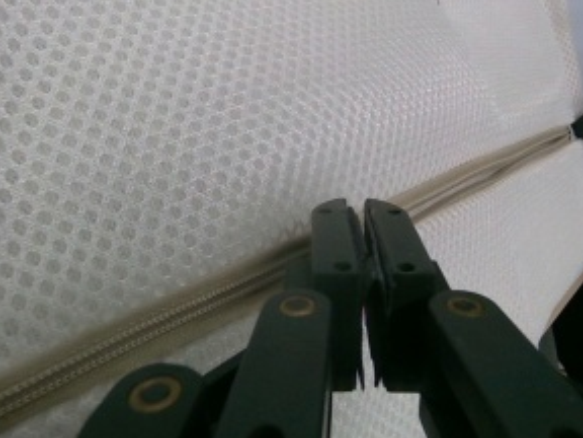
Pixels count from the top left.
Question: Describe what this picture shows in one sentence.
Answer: A dark gripper with its two fingers close together is in front of white mesh fabric with a beige zipper running diagonally across it.

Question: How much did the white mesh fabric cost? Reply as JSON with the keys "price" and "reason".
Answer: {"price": null, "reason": "The photo doesn't show what the fabric cost, so I can't tell."}

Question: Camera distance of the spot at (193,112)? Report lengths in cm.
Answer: 11.7

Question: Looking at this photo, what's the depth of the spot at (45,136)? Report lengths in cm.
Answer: 9.5

